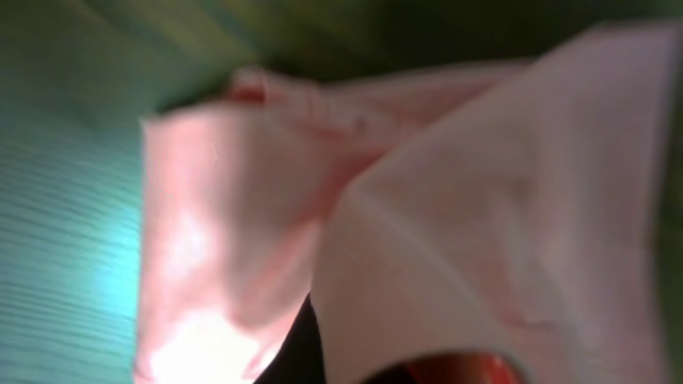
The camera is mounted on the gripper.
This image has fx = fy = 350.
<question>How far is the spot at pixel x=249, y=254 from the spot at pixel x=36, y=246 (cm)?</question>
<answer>8.7</answer>
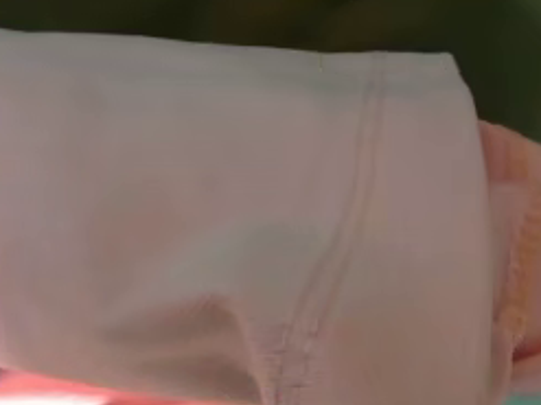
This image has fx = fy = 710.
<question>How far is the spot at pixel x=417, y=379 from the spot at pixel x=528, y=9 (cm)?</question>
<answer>11.8</answer>
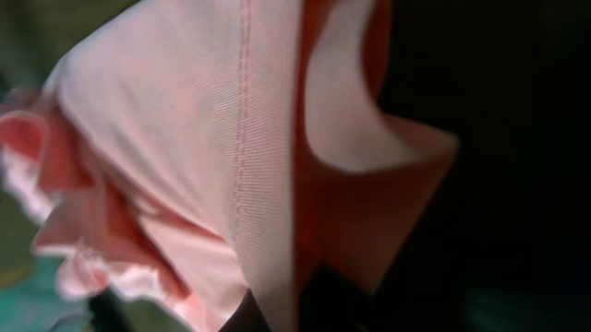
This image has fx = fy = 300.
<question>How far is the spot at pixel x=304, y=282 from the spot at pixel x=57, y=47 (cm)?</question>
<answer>25.8</answer>
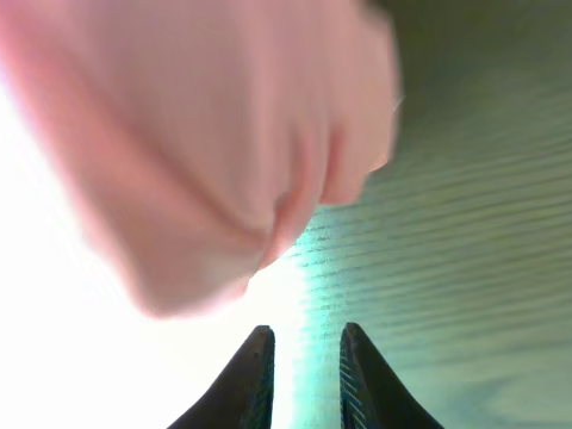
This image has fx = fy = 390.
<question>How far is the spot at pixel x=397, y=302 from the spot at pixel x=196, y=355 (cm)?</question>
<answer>8.8</answer>
